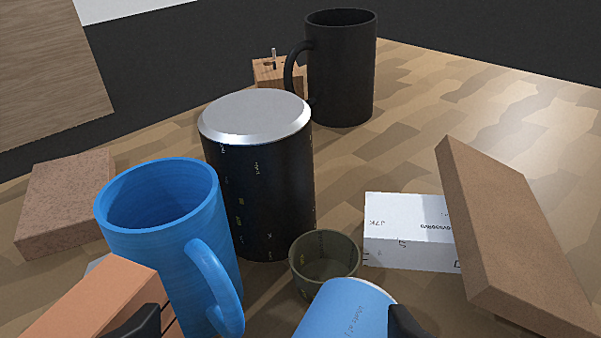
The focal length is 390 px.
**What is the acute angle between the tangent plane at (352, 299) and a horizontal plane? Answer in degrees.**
2 degrees

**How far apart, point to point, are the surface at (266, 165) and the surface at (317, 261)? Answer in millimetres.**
92 mm

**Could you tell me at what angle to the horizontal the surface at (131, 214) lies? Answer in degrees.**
90 degrees

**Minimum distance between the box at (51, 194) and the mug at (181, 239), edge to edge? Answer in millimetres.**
72 mm

